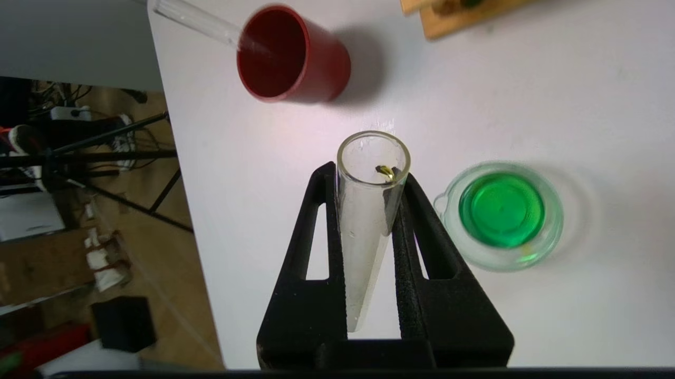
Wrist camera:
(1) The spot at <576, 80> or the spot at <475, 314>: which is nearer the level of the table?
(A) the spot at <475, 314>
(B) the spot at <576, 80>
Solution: (B)
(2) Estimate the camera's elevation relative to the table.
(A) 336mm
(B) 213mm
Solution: (A)
